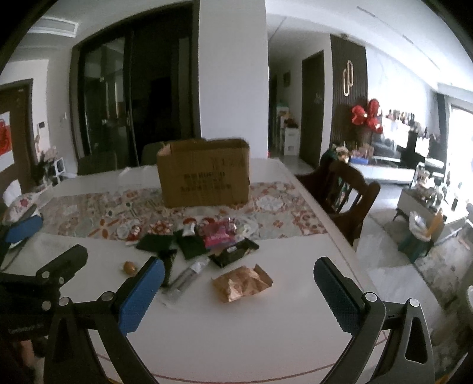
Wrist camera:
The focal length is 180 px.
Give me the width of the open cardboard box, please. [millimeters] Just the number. 229
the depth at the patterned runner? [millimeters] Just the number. 487
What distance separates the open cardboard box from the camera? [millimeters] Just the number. 435
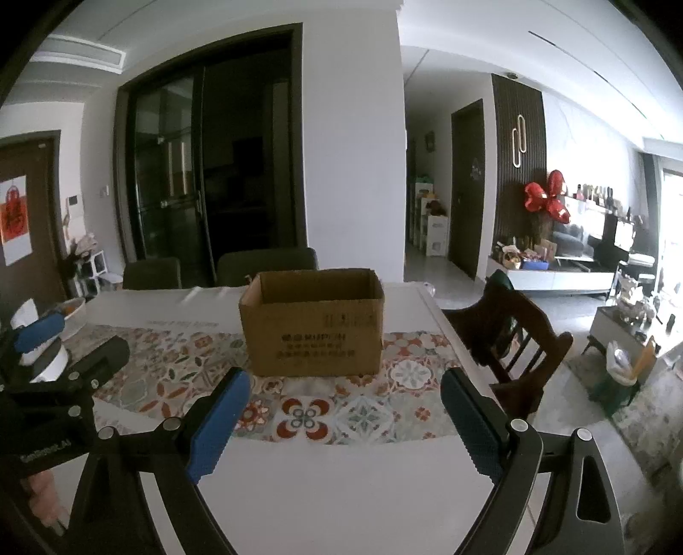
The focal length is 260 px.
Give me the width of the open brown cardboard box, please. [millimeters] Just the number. 227
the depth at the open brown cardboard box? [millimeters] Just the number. 403
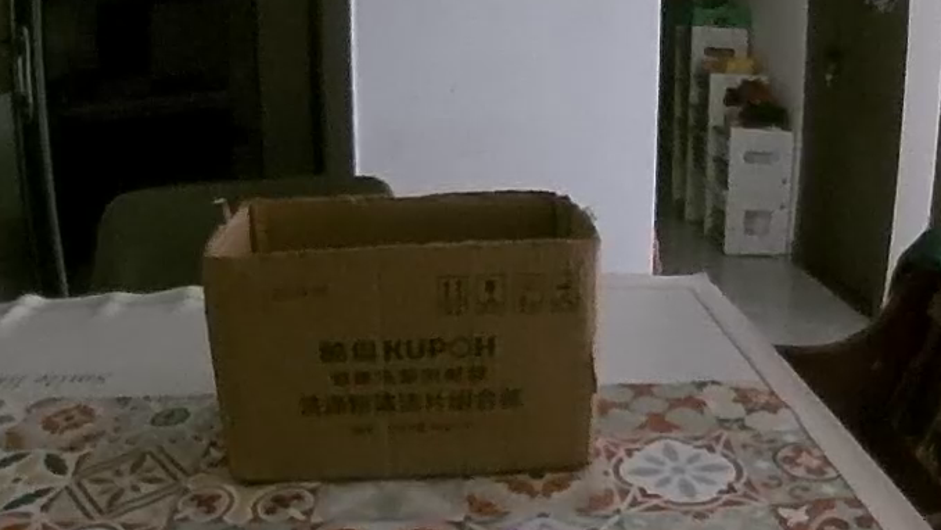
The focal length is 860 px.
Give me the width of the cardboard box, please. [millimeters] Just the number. 229
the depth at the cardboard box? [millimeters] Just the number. 491
